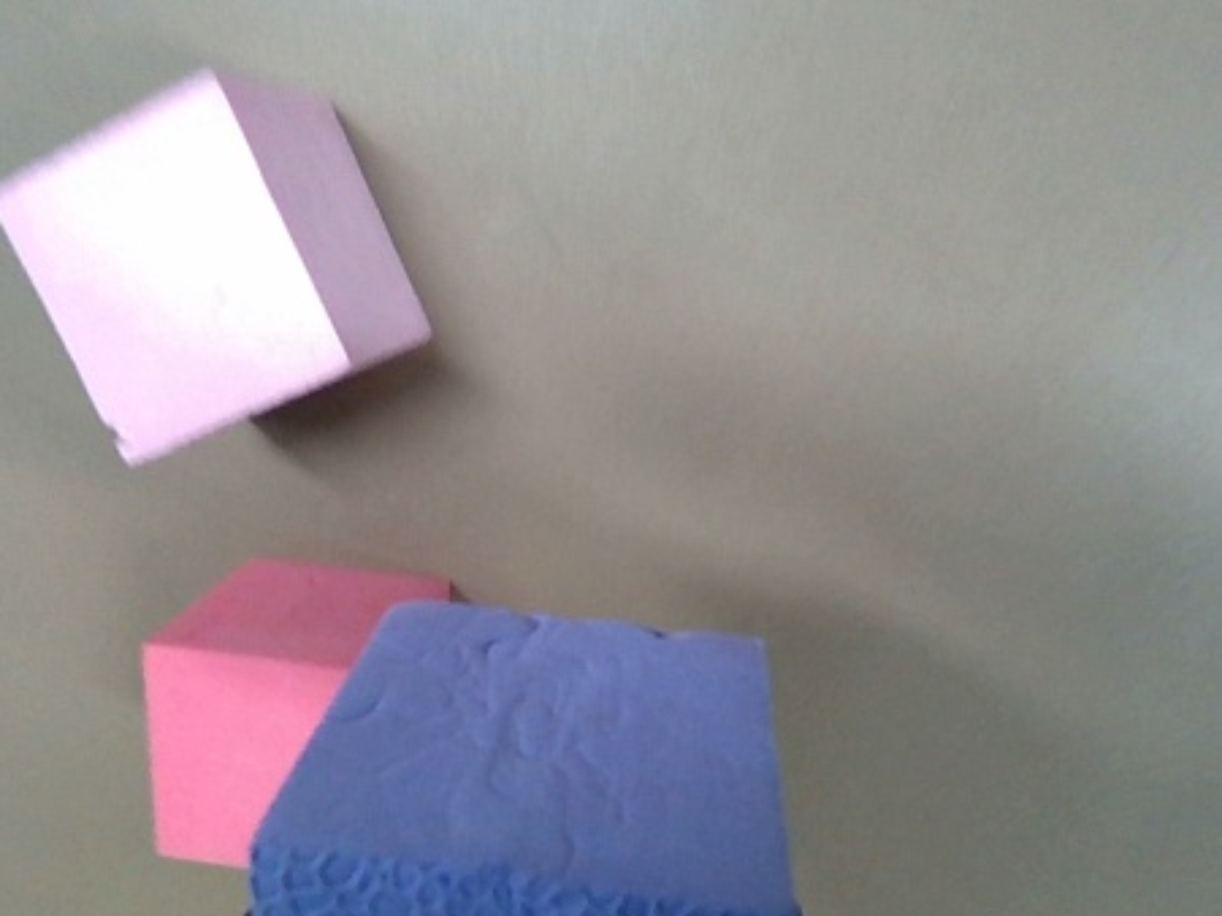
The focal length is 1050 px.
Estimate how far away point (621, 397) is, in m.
0.276
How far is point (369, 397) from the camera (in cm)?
28.5
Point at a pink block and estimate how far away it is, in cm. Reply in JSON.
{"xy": [207, 256], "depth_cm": 21.8}
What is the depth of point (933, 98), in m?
0.245
